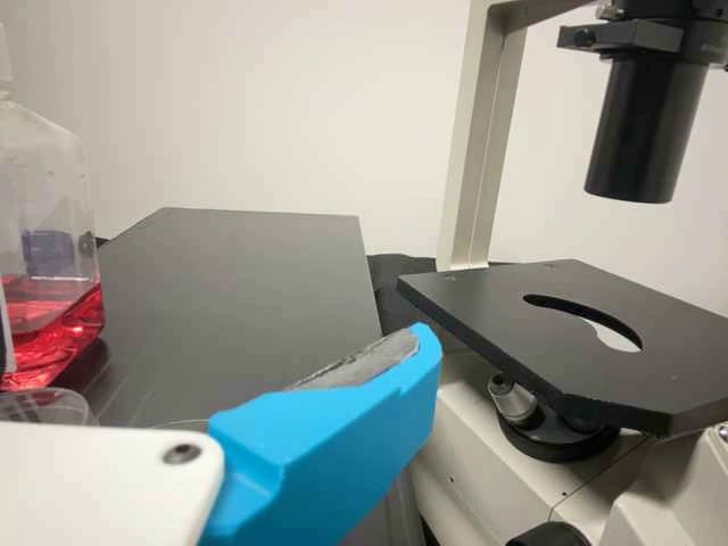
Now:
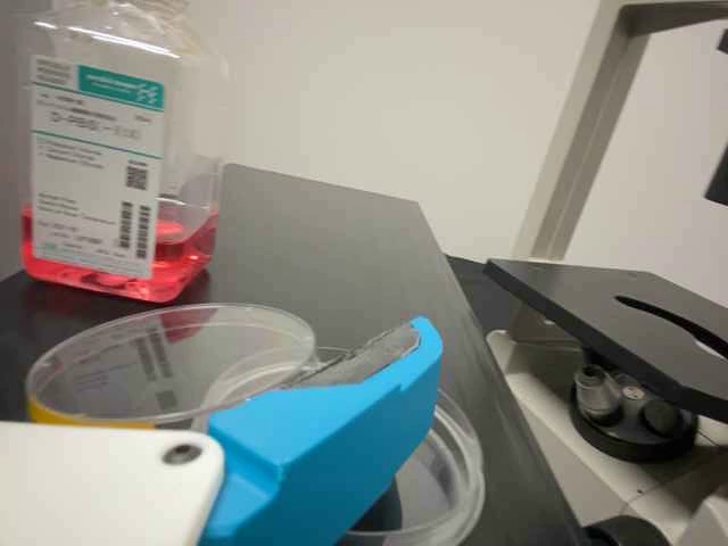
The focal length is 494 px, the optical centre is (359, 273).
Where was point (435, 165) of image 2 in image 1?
[385, 169]
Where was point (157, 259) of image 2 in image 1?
[18, 350]
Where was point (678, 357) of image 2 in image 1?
[568, 359]
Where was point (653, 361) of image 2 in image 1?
[538, 369]
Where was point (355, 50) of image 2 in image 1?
[287, 68]
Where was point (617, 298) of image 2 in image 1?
[525, 298]
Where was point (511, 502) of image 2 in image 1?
out of view
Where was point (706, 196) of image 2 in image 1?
[586, 189]
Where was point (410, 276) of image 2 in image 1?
[325, 305]
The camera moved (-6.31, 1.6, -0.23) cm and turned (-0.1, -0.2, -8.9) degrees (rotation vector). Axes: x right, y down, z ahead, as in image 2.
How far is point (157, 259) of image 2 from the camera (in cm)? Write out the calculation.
Same point in image 1: (18, 350)
Lens distortion: small
With the camera's turn undone = (18, 350) rotated by (0.1, 0.2, 8.9) degrees = (13, 296)
Parallax in x = 13 − 157 = -144 px
Pixels from centre = 13 − 359 = -346 px
Depth = (focal length × move right − pixels from centre × move ahead) / parallax = (494 × (-6.31) − (-346) × (-0.23)) / (-144) = (-3117.14 − 79.58) / (-144) = -3196.72 / (-144) = 22.2 cm
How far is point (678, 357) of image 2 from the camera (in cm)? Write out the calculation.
Same point in image 1: (568, 359)
Lens distortion: small
With the camera's turn undone = (568, 359) rotated by (0.1, 0.2, 8.9) degrees = (554, 390)
Parallax in x = 554 − 678 = -124 px
Pixels from centre = 554 − 359 = 195 px
Depth = (focal length × move right − pixels from centre × move ahead) / parallax = (494 × (-6.31) − 195 × (-0.23)) / (-124) = (-3117.14 − (-44.85)) / (-124) = -3072.29 / (-124) = 24.8 cm
